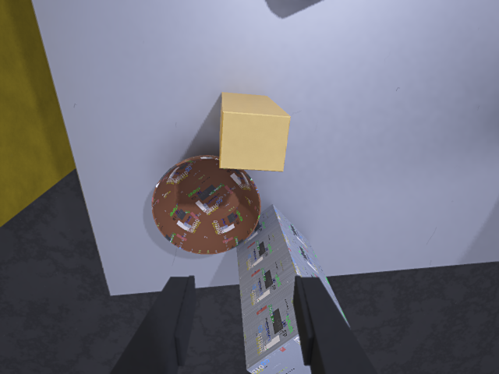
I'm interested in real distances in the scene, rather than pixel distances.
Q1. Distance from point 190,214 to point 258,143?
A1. about 19 centimeters

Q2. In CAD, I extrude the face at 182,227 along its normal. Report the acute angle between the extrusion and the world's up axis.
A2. about 69°

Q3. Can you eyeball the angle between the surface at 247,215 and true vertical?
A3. about 19°

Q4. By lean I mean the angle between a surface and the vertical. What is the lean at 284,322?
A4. about 0°

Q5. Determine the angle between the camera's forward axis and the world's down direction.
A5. about 23°

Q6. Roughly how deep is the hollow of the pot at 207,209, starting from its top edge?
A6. about 5 centimeters

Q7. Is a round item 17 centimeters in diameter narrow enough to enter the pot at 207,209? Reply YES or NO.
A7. NO

